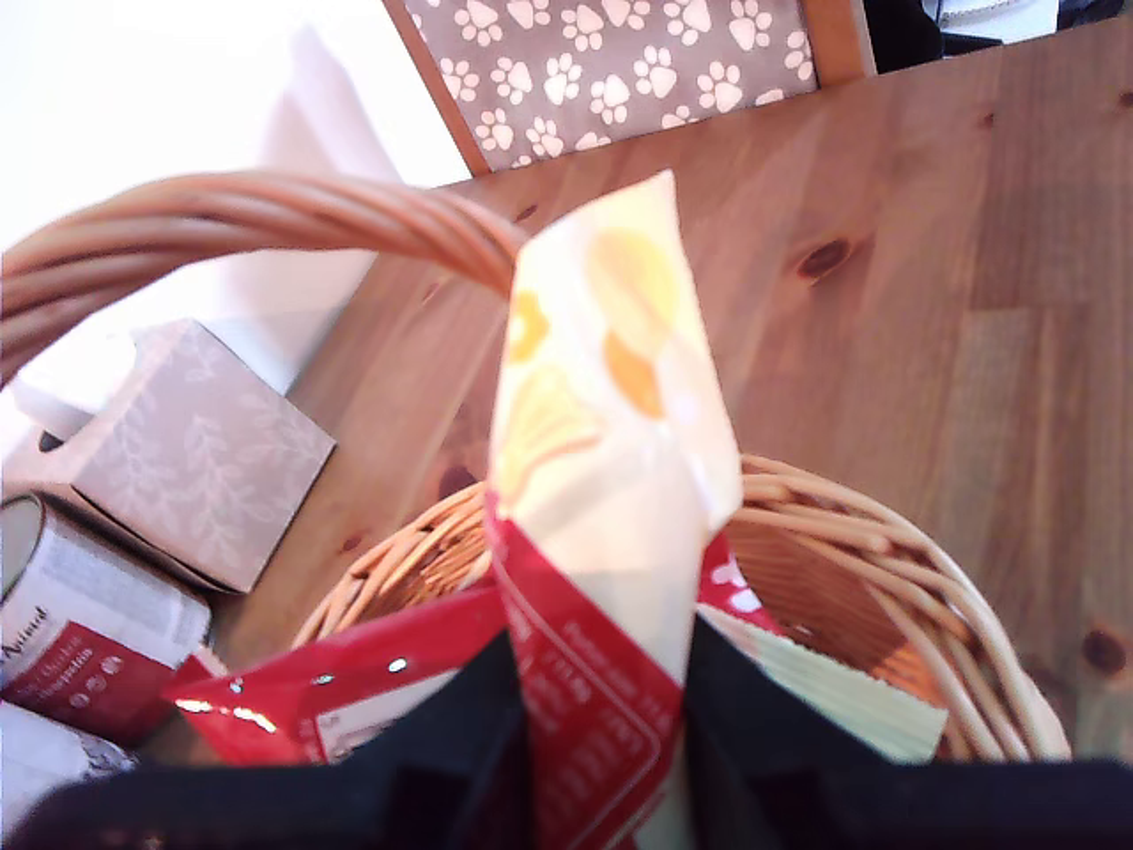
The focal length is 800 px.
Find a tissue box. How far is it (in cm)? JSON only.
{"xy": [197, 454], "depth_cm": 45.7}
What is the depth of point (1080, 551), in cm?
27.3
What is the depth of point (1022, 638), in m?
0.27
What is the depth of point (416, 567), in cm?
26.2
